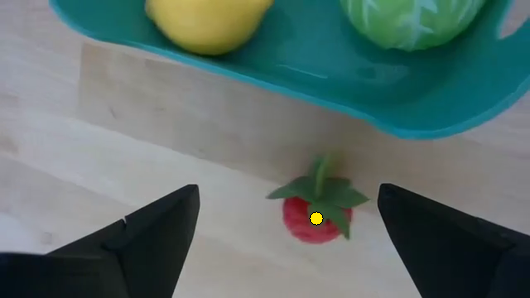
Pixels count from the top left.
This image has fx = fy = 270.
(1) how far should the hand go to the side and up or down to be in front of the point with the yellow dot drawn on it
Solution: right: 0.010 meters and down: 0.007 meters
